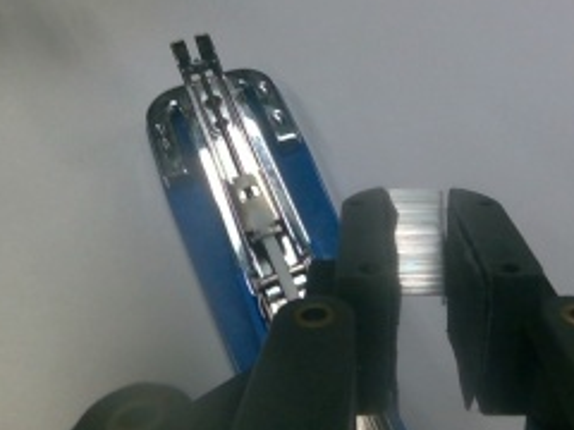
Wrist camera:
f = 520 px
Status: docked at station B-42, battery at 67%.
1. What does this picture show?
A dark gripper holds a small silver strip of staples next to an open blue and chrome stapler on a pale surface.
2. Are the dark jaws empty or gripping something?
Gripping something
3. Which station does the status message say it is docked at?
It is docked at station B-42.
4. depth of the stapler at (233, 201)
Answer in a sentence.
The camera is separated from the stapler at (233, 201) by 17.4 centimetres.
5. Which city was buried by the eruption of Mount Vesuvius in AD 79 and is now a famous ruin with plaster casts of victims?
The city was Pompeii.
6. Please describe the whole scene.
A blue and chrome stapler lies opened up on a plain, pale grey surface, with its metal channel exposed. In front of it, the black jaws of a gripper hold a shiny silver strip that looks like staples. Nothing else is on the surface in view.
7. Please report the distance between the lens and point (295, 89). Answer in a sentence.
Looking through the camera, point (295, 89) is about 23.9 centimetres away.
